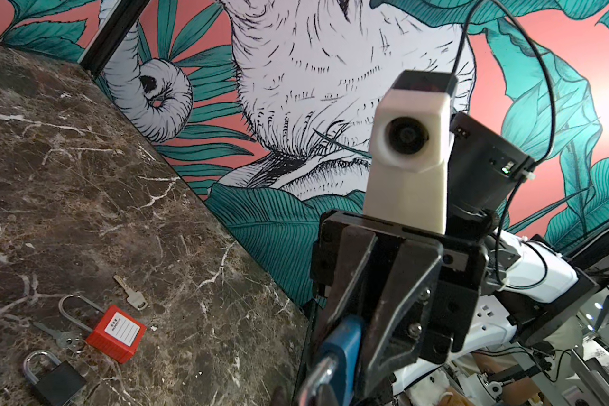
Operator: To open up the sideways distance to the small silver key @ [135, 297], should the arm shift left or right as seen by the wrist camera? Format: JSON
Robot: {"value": "right"}
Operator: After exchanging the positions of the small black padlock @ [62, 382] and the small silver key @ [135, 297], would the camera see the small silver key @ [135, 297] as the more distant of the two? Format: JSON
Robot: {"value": "no"}
